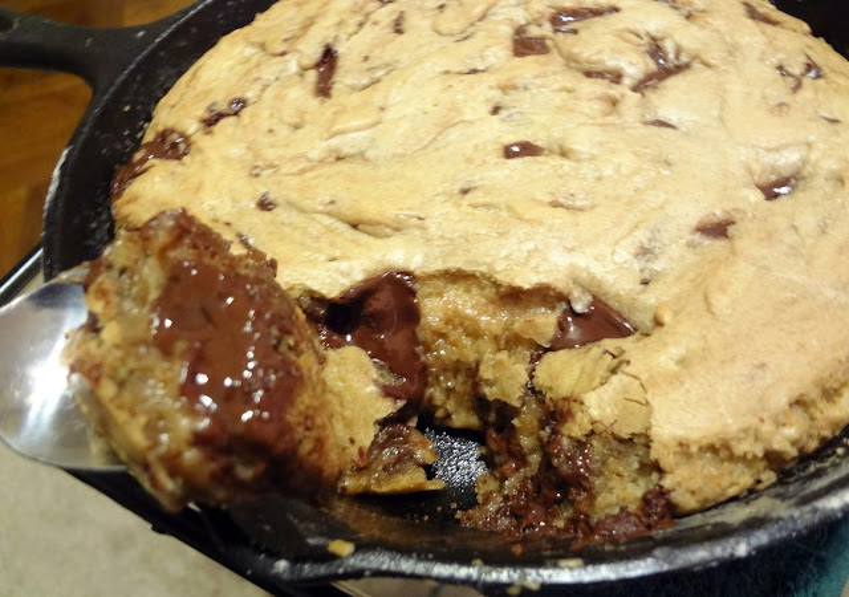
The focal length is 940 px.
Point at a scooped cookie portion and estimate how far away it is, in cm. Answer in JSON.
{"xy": [215, 372], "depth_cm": 19.1}
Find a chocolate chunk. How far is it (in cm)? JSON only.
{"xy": [228, 348], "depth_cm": 19.5}
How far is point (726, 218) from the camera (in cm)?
25.5
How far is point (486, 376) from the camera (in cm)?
25.6
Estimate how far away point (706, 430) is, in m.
0.22
